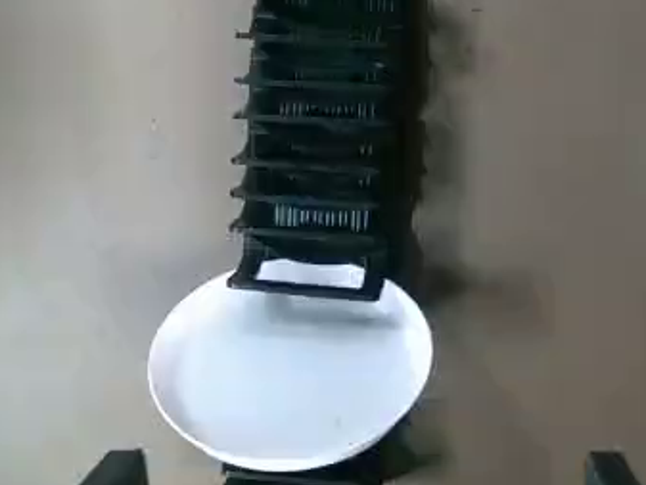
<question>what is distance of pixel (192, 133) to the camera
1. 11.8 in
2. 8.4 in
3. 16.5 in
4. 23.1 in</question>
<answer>4</answer>
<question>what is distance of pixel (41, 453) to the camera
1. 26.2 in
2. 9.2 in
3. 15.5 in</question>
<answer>1</answer>
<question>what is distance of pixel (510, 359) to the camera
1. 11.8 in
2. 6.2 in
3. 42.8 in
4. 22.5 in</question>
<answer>4</answer>
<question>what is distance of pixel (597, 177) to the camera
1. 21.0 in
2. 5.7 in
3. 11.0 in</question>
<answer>1</answer>
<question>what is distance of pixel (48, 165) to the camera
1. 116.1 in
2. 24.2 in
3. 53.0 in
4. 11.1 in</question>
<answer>2</answer>
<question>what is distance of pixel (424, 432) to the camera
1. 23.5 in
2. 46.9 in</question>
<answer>1</answer>
